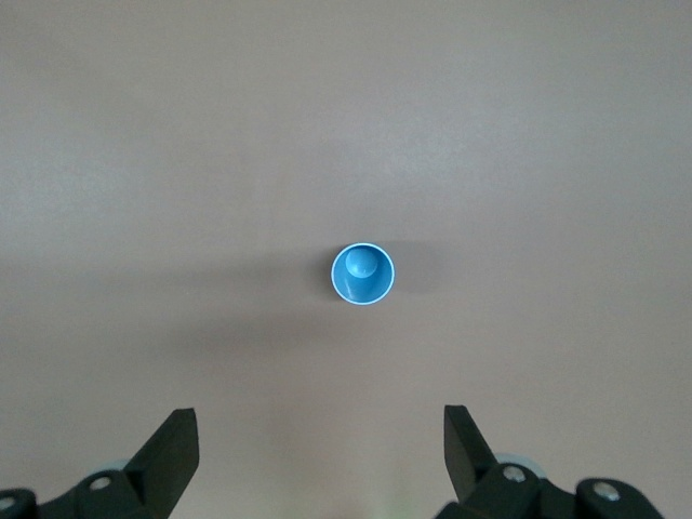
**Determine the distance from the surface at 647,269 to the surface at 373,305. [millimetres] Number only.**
411

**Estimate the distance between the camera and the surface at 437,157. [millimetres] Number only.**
603

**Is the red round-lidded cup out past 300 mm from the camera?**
Not in frame.

